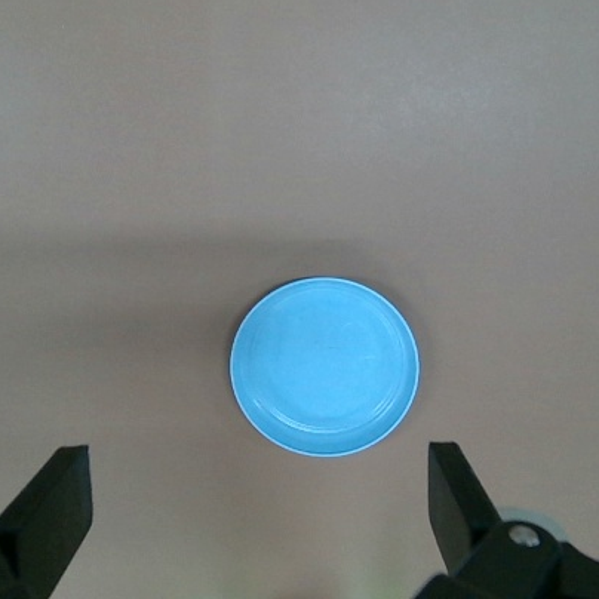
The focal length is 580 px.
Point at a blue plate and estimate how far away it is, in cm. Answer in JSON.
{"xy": [325, 355], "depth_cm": 62.2}
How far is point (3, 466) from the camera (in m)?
0.663
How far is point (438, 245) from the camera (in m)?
0.602
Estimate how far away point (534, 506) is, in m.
0.644
